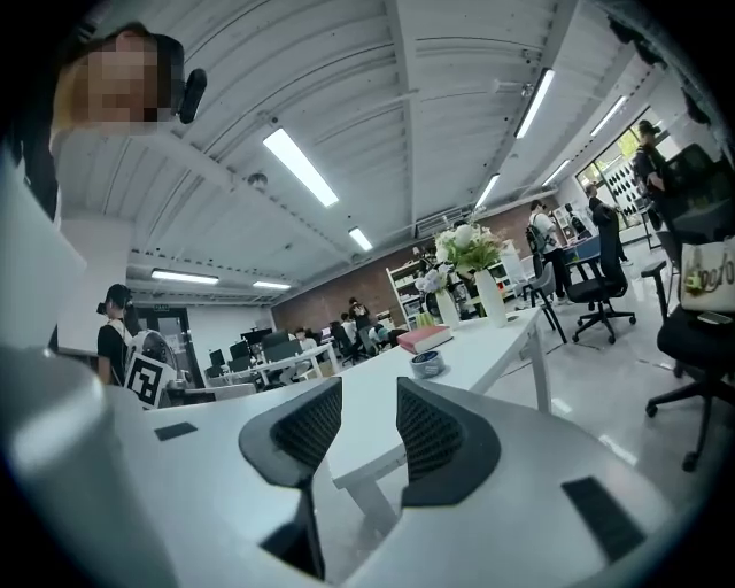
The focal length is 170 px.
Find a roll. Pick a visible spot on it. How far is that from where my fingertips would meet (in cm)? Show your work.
Where the fingertips would meet: at (357, 375), depth ~ 10.7 cm
Roll: at (426, 363), depth ~ 41.3 cm
Ahead = object depth - fingertip depth = 41.3 - 10.7 = 30.6 cm
Right of the fingertips ~ 15.5 cm
Down from the fingertips ~ 12.5 cm
Distance = sqrt(ahead**2 + right**2 + down**2) = sqrt(30.6**2 + 15.5**2 + 12.5**2) = 36.5 cm
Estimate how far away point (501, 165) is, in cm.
241.8
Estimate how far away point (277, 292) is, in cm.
445.1
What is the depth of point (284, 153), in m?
1.163
